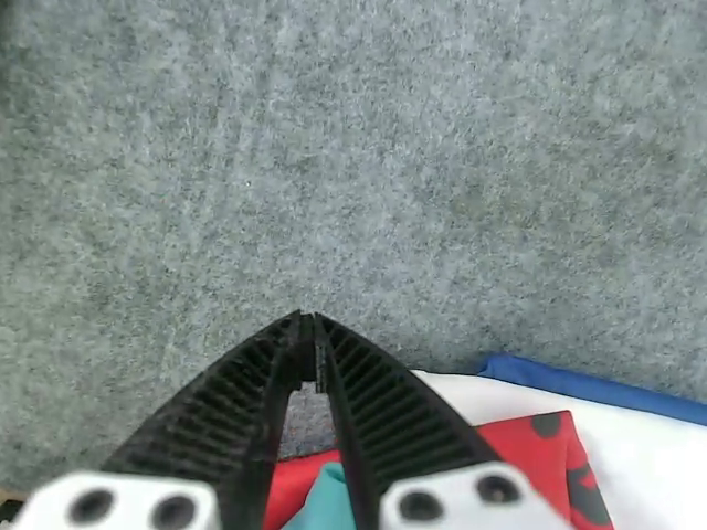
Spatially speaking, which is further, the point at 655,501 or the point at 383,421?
the point at 655,501

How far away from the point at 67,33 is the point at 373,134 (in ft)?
0.318

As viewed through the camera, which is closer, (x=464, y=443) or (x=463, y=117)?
(x=464, y=443)

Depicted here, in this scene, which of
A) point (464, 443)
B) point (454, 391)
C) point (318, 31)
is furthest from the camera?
point (454, 391)

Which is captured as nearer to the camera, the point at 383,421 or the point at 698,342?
the point at 383,421

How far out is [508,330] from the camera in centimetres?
19.8

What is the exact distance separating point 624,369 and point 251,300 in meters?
0.156

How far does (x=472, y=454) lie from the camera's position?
0.281 feet

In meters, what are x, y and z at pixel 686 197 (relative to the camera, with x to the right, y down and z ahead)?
(0.124, -0.022, 0.183)

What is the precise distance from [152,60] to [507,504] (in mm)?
150

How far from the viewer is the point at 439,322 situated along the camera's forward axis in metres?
0.194

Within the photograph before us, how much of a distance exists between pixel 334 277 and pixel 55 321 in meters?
0.102

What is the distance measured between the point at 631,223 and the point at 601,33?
6.8 cm

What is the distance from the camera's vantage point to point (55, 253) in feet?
0.568

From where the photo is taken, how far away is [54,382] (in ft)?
0.626

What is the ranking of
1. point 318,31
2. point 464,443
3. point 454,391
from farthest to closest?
point 454,391 → point 318,31 → point 464,443

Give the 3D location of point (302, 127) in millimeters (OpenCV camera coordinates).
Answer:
(-15, -43, 164)

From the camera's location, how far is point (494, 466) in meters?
0.081

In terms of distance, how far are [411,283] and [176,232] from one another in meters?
0.086

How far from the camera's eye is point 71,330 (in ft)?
0.602

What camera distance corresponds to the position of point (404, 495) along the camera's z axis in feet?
0.246

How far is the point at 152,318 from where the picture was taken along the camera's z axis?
0.184 meters

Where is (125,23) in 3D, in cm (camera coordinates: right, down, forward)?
(-6.6, -7.0, 14.9)
